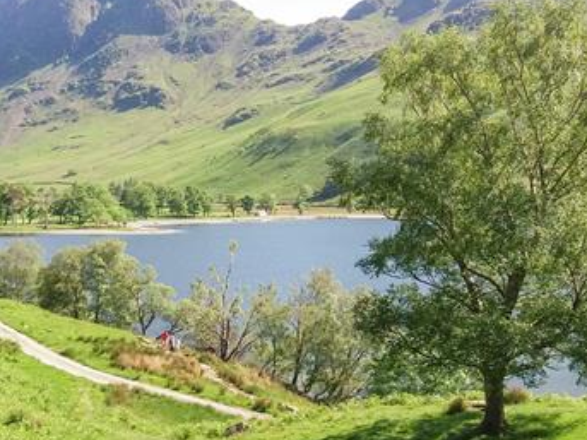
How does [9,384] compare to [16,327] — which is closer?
[9,384]

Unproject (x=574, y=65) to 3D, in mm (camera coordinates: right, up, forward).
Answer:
(12137, 6651, 34413)

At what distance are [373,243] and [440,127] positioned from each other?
6.13 metres

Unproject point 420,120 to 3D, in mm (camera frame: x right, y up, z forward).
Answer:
(5955, 4670, 36828)

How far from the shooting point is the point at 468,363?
1293 inches

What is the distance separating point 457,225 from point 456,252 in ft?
4.11

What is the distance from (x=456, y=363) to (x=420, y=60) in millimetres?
14021

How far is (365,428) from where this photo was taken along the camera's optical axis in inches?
1519

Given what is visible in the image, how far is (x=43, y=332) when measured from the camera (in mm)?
59436

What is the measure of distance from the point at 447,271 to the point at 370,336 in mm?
4700

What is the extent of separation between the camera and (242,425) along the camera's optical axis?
4285cm

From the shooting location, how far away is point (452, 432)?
35786 millimetres

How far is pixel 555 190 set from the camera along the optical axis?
34.8 m

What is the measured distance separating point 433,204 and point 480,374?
9.04 meters

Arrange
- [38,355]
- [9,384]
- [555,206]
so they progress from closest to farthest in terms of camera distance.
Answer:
[555,206], [9,384], [38,355]

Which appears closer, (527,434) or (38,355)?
(527,434)

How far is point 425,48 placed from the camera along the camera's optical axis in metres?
36.2

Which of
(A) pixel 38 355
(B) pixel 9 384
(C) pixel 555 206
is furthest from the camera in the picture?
(A) pixel 38 355

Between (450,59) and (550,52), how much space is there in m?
4.21

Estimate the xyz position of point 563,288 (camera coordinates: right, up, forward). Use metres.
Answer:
(11.85, -3.05, 34.33)

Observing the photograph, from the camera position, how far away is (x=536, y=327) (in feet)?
107

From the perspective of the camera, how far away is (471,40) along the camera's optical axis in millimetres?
36552

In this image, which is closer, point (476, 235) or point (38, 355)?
point (476, 235)
